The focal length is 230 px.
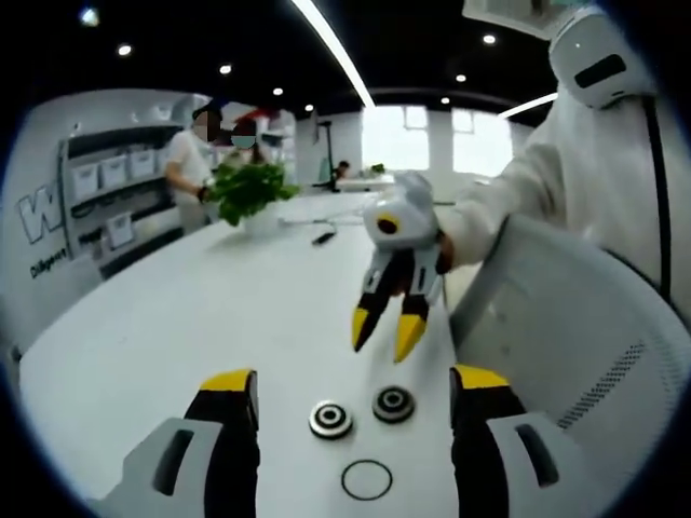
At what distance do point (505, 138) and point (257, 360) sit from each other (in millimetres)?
5824

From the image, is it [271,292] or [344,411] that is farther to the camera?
[271,292]

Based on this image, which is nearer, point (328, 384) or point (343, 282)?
point (328, 384)

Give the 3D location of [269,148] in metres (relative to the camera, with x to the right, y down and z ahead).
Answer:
(-1.384, -2.010, 3.402)

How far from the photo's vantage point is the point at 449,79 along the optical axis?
2961 mm

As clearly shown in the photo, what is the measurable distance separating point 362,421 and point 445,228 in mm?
255

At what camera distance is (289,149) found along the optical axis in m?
3.96

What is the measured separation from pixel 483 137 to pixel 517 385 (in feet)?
17.98

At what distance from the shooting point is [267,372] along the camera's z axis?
259mm

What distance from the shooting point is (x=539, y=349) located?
0.554ft

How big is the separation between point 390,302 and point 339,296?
9.5cm

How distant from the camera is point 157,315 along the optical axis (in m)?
0.36

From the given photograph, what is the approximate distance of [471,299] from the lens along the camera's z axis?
12.56 inches

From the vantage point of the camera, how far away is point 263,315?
37.5 centimetres

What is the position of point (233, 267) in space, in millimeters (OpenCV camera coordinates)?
(-323, 4, 582)

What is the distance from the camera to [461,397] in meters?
0.08

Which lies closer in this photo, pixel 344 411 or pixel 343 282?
pixel 344 411

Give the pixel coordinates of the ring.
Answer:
(367, 479)
